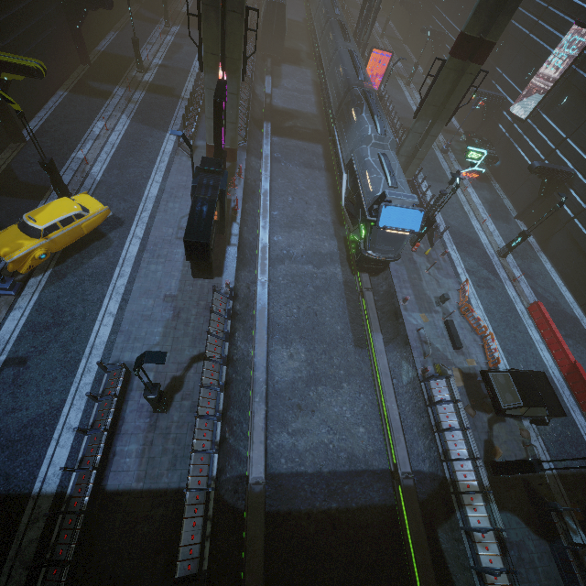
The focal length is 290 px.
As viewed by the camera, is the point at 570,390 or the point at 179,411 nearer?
the point at 179,411

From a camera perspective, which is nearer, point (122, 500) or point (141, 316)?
point (122, 500)

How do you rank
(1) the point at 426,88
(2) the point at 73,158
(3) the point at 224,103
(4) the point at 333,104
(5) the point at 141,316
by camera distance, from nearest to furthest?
(5) the point at 141,316, (3) the point at 224,103, (2) the point at 73,158, (4) the point at 333,104, (1) the point at 426,88

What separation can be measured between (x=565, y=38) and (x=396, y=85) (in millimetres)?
18061

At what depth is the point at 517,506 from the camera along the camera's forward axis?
13000 mm

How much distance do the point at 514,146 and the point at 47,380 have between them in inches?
1526

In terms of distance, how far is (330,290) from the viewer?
1884 centimetres

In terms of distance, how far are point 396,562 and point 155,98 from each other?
34200 mm

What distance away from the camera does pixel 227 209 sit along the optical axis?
19.4 metres

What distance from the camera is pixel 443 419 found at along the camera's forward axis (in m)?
14.1

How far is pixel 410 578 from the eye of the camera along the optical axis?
11.7 meters

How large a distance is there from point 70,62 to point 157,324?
2573cm

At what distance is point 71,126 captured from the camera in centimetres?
2064

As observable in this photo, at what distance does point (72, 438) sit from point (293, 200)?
19264 millimetres

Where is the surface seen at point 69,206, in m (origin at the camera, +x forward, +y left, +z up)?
(14.23, 10.88, 4.20)

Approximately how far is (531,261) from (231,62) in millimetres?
25690

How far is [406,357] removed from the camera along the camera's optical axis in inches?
647

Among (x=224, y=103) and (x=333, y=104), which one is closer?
(x=224, y=103)

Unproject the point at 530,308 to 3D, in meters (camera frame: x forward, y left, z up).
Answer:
(19.88, -16.12, -1.02)

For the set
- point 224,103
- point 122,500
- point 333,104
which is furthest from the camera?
point 333,104

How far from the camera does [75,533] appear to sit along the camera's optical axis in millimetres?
9172

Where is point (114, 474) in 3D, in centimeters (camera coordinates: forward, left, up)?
(1073, 652, -665)

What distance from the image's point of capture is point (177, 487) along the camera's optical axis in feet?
35.8
